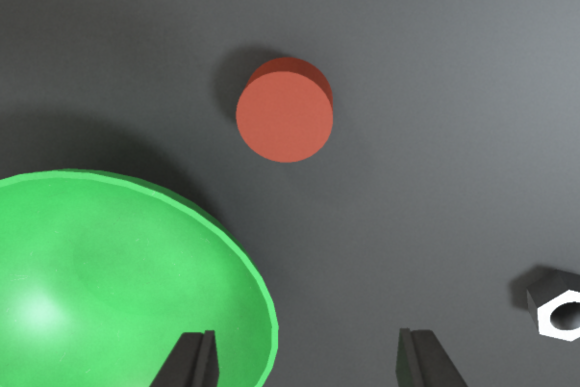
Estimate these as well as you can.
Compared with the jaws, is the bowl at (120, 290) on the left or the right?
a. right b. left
b
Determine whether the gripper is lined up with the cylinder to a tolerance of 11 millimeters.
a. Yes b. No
b
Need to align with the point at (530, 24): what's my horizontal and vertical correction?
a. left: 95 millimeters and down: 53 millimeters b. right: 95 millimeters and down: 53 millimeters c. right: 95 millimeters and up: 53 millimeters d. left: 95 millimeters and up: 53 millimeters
c
